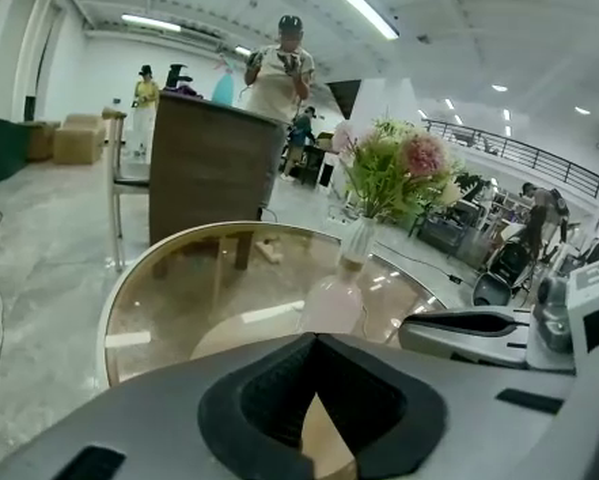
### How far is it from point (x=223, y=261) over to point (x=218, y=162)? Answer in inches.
Approx. 18.1 in.

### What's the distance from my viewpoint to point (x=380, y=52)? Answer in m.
Approx. 2.574 m.

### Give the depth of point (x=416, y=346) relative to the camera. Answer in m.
Approx. 0.130 m.

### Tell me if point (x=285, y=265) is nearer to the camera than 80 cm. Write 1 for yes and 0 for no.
1

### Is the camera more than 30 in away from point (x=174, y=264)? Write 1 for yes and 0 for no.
0

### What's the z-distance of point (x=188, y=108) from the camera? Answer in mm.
Approx. 580 mm.

